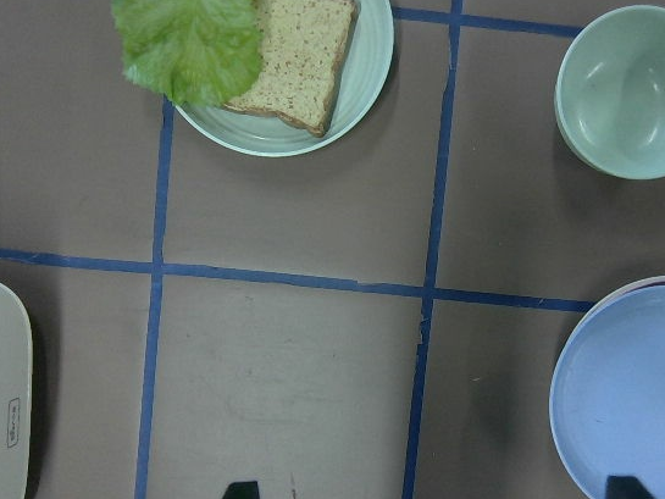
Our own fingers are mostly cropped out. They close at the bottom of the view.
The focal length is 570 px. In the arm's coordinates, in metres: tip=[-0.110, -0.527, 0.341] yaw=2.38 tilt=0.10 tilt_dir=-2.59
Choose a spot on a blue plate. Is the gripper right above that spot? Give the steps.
Blue plate: pixel (663, 399)
Where the gripper would land: (392, 347)
Gap right in the picture ≈ 0.242 m
Gap up in the picture ≈ -0.052 m
Picture right, in the arm's axes = (cos(yaw), sin(yaw)) = (cos(2.38), sin(2.38)) = (-0.724, 0.690)
Picture up, in the arm's axes = (-sin(yaw), cos(yaw)) = (-0.690, -0.724)
Move = gap right · picture right + gap up · picture up = 0.242 · (-0.724, 0.690) + (-0.052) · (-0.690, -0.724) = (-0.139, 0.205) m
New position = tip + move = (-0.110, -0.527) + (-0.139, 0.205) = (-0.249, -0.322) m
Length of the move = √((-0.139)² + 0.205²) = 0.248 m
Lined up (within 0.02 m)? 0.248 ≥ 0.02, so no
